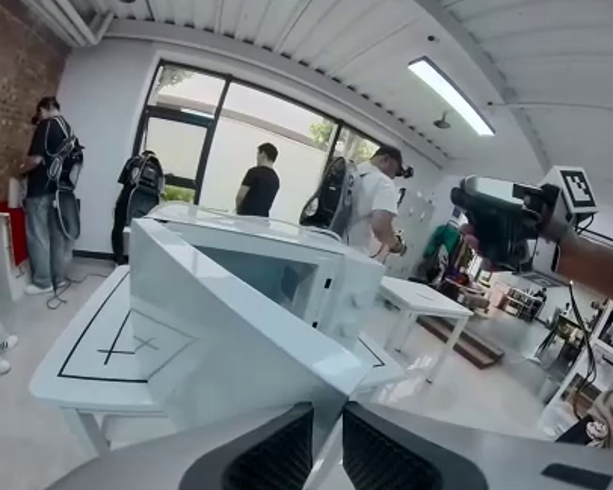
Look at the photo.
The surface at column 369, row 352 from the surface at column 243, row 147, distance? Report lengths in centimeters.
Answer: 325.0
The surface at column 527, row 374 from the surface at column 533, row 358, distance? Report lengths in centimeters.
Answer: 93.9
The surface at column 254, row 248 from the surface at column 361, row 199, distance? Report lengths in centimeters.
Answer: 102.5
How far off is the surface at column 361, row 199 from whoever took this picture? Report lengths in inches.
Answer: 50.5
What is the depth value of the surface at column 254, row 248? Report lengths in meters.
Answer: 0.375
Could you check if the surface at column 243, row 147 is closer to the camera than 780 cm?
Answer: yes
